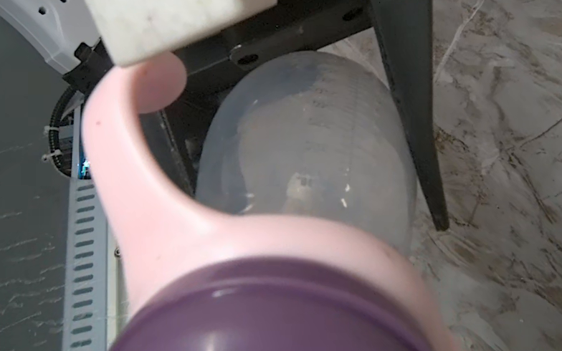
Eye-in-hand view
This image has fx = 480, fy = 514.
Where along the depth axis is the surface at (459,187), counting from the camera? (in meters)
Approx. 0.490 meters
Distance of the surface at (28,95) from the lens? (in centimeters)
Approx. 57.2 centimeters
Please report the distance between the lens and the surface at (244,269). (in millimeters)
Approx. 75 millimeters
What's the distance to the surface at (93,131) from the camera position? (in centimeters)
Approx. 10.9 centimeters
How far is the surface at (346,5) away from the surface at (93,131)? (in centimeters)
Approx. 8.8 centimeters
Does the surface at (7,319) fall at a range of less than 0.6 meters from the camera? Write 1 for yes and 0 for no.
1
